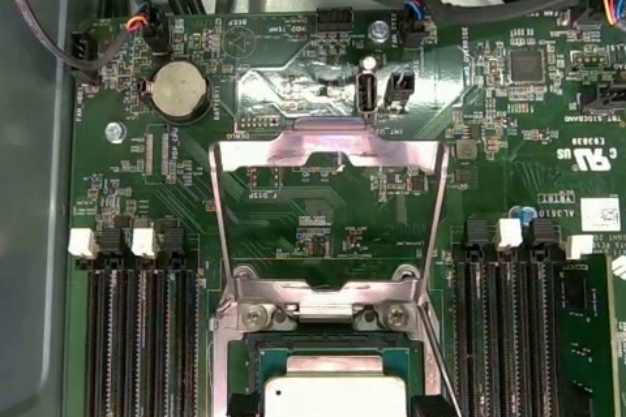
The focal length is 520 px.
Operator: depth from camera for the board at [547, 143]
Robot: 0.178 m or so.
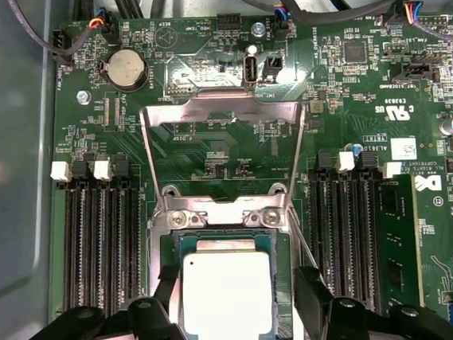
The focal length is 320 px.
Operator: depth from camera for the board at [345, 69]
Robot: 0.168 m or so.
